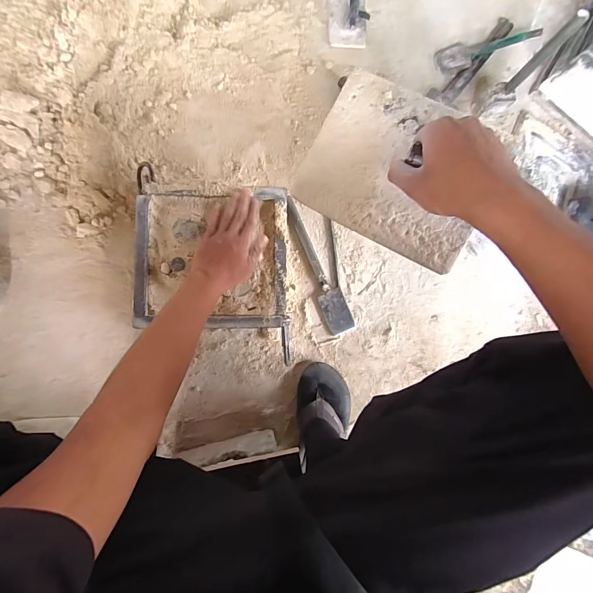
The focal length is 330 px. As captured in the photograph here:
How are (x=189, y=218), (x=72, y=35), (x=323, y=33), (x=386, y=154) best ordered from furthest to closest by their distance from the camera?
(x=323, y=33)
(x=72, y=35)
(x=189, y=218)
(x=386, y=154)

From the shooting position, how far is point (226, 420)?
0.655 meters

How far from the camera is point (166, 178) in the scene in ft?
2.151

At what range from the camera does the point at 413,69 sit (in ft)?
2.481

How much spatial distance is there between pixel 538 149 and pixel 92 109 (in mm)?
943

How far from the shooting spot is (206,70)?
0.685m

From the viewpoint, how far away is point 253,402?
0.660 metres

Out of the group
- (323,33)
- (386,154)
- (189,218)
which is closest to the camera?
(386,154)

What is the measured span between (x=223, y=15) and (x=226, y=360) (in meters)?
0.714

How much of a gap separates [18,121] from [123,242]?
0.270 metres

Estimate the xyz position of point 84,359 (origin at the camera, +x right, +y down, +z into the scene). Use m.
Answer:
(-0.392, 0.116, 0.616)

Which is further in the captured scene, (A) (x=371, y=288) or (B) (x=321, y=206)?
(A) (x=371, y=288)

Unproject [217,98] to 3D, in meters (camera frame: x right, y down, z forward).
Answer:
(-0.164, -0.414, 0.696)

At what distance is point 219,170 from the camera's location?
2.235ft

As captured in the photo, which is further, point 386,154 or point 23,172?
point 23,172

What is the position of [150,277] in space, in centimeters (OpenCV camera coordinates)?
(-23.8, -3.1, 54.3)

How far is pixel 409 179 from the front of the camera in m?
0.309

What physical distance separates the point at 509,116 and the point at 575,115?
0.456 feet

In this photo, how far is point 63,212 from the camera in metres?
0.629

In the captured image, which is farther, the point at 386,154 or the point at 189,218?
the point at 189,218

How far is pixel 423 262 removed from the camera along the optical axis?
0.371m

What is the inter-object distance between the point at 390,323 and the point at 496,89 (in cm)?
53.2

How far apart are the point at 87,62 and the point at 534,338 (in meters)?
0.841
